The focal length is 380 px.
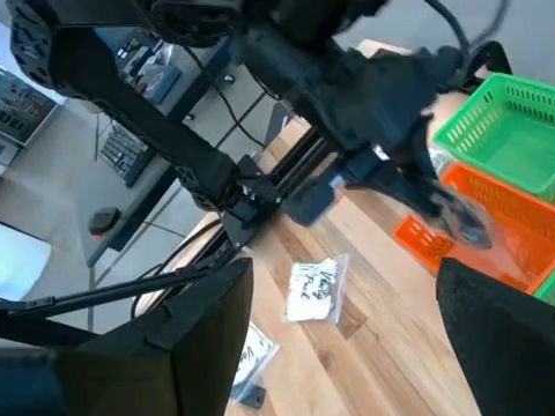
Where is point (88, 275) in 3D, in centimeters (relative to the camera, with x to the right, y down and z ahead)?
(-144.7, 52.1, 300.8)

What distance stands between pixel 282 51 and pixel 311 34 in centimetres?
2.7

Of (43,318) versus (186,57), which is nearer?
(43,318)

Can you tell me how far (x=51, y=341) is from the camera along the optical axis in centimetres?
64.0

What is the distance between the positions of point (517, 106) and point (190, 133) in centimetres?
44.4

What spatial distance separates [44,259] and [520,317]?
4353 millimetres

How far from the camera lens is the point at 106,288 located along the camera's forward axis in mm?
647

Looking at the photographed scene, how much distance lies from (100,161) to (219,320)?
138.2 centimetres

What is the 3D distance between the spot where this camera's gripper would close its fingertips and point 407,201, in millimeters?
212

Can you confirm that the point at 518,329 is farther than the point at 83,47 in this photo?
No

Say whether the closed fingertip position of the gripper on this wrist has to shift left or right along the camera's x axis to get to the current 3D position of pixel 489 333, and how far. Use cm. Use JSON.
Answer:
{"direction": "right", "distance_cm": 2.5}

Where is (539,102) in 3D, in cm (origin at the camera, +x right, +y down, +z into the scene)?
(29.8, -12.1, 40.0)

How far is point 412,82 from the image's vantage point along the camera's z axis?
21.8 centimetres

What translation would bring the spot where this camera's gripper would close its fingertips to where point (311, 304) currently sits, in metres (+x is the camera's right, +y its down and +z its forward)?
(0.027, 0.112, 0.397)

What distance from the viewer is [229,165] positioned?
624 mm

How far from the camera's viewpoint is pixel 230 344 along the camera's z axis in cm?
8.7

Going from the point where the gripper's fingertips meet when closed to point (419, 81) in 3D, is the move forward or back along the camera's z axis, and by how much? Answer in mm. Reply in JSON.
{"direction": "forward", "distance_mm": 111}

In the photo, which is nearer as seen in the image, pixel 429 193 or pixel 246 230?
pixel 429 193

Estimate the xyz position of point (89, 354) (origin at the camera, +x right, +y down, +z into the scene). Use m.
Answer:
(-0.021, 0.016, 0.043)

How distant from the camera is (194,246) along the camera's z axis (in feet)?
2.63

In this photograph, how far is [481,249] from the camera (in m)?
0.27

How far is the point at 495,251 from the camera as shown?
27.7cm

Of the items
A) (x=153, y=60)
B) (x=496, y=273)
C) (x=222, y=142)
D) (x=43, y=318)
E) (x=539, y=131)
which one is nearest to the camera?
(x=496, y=273)

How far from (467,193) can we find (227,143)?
2490mm

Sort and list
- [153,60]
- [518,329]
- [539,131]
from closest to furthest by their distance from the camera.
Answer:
1. [518,329]
2. [539,131]
3. [153,60]

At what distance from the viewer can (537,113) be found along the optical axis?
0.41 m

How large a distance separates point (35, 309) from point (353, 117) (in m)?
0.60
